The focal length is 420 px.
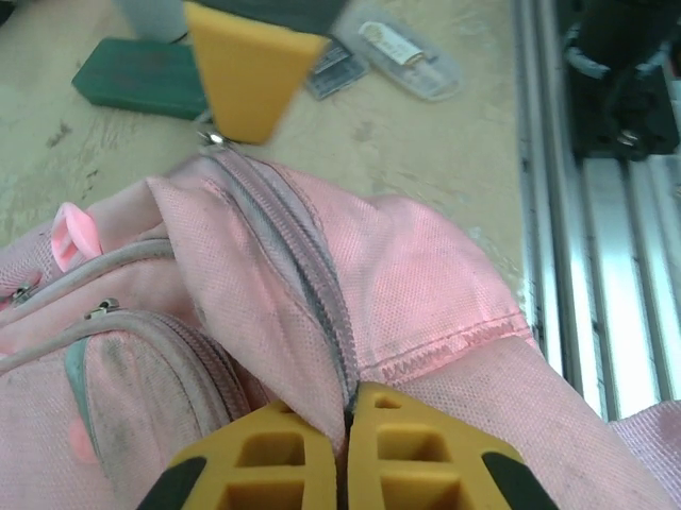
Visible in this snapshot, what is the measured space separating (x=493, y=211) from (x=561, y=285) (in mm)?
69

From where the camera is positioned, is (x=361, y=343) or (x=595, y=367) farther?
(x=595, y=367)

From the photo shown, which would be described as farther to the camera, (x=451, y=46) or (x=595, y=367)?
(x=451, y=46)

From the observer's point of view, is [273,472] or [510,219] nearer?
[273,472]

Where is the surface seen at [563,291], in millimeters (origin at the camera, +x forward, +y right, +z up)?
(274, 151, -26)

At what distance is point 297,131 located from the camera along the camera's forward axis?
0.365 m

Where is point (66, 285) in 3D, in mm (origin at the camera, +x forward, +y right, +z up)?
(175, -115, -14)

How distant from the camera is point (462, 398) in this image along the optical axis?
93 mm

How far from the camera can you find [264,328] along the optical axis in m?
0.088

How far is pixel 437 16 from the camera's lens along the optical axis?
396 mm

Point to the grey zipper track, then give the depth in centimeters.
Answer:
(310,288), 9.3 centimeters

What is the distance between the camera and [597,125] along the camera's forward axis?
308 millimetres

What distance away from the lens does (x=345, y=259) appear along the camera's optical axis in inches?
4.14

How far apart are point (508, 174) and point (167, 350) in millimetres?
277

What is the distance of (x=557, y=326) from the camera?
0.266m

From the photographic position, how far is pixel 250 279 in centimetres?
9.5

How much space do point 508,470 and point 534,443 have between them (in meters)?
0.035

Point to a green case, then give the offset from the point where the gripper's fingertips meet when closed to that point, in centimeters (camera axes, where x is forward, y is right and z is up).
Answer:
[139, 87], offset (29.7, -18.7, 19.1)

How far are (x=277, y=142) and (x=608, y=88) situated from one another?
269 millimetres
